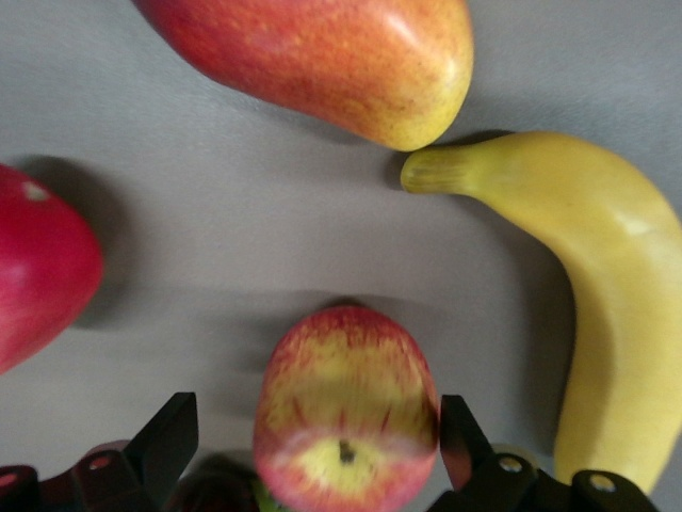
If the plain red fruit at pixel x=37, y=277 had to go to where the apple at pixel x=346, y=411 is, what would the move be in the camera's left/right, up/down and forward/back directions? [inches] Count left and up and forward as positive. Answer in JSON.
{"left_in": -4, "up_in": -2, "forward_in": 0}

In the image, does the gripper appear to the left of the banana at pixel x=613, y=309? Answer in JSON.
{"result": true}

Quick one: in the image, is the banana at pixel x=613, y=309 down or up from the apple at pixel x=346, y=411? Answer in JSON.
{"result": "up"}

